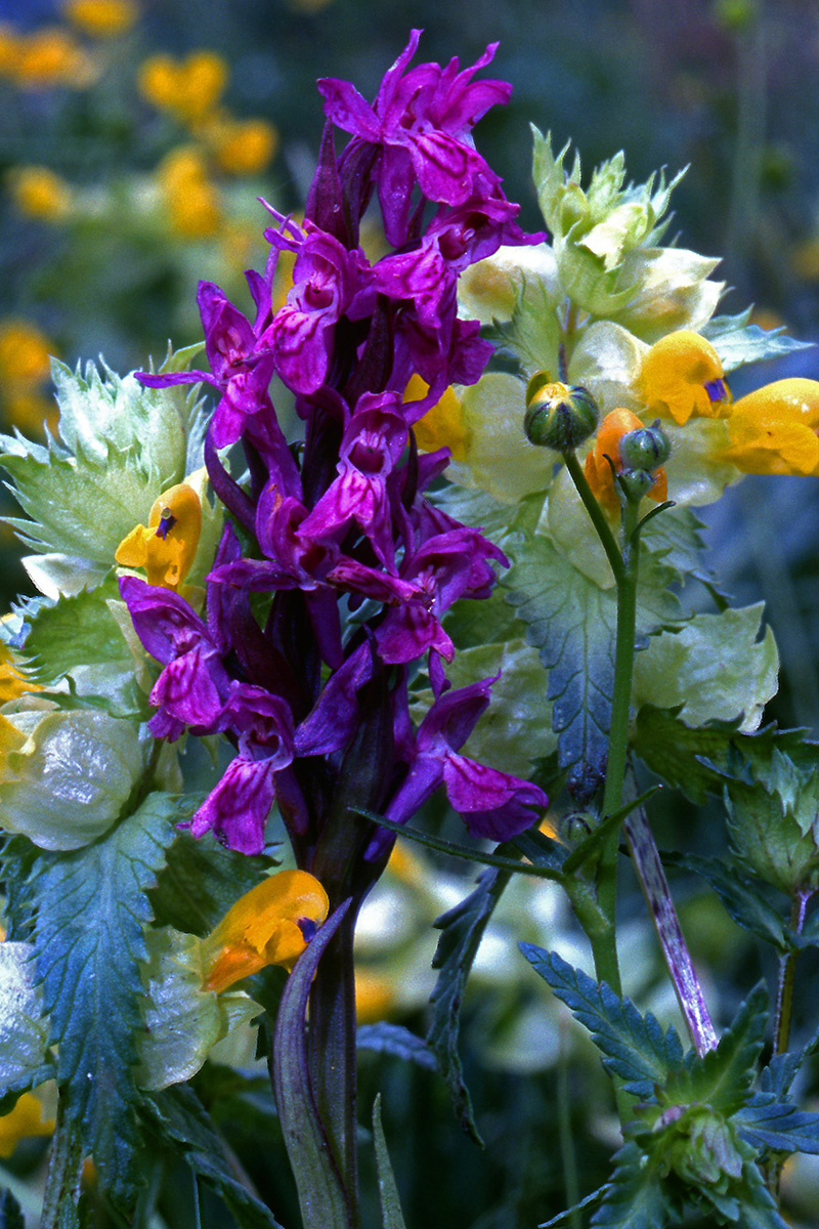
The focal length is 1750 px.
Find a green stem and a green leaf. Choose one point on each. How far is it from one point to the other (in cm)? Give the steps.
Green stem: at (620, 711), depth ~ 16.8 cm
Green leaf: at (99, 975), depth ~ 16.6 cm
Difference in the image plane ~ 5.6 cm
Depth difference = 16.8 - 16.6 = 0.2 cm
Distance = sqrt(difference in the image plane**2 + depth difference**2) = sqrt(5.6**2 + 0.2**2) = 5.6 cm
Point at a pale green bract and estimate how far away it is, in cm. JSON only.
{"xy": [182, 1010], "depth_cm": 17.5}
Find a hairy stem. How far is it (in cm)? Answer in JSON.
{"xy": [670, 932], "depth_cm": 18.6}
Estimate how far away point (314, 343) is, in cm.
16.7
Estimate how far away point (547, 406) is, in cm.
16.9
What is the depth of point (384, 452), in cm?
16.7
